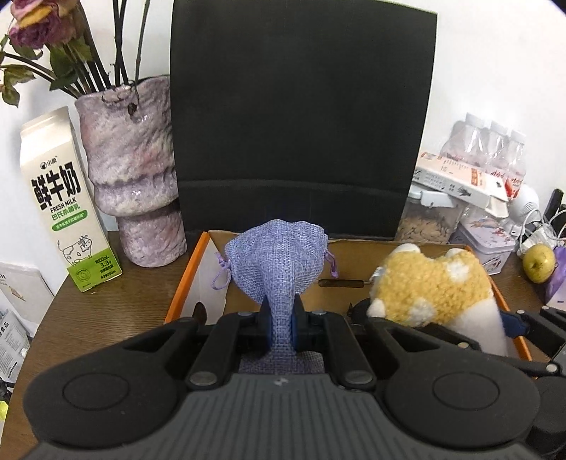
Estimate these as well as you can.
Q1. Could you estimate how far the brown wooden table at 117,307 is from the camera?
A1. Approx. 27.1 cm

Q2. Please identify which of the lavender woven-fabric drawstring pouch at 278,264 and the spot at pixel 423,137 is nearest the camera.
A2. The lavender woven-fabric drawstring pouch at 278,264

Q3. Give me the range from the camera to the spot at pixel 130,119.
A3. Approx. 20.9 cm

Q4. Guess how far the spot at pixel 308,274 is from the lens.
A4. Approx. 15.2 cm

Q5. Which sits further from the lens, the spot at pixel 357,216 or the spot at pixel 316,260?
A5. The spot at pixel 357,216

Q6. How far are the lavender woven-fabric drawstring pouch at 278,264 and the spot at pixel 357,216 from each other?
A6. Approx. 17.3 cm

